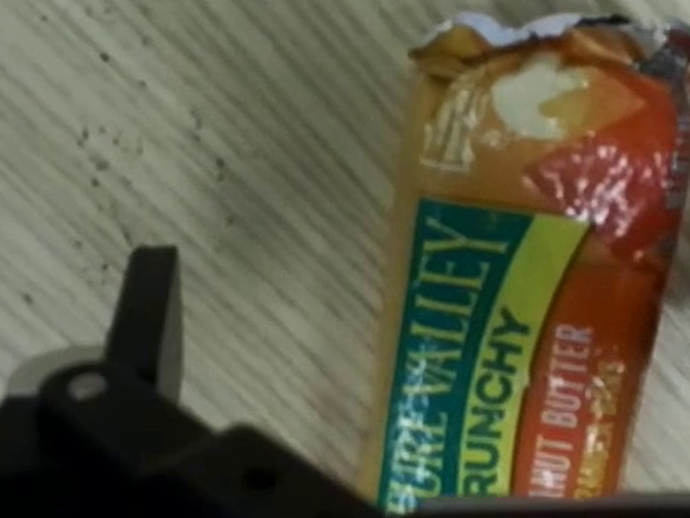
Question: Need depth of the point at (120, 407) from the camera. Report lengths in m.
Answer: 0.112 m

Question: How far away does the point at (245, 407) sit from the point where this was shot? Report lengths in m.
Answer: 0.186 m

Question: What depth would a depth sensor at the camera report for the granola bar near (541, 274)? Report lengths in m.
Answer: 0.152 m

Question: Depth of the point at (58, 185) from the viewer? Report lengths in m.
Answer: 0.173 m

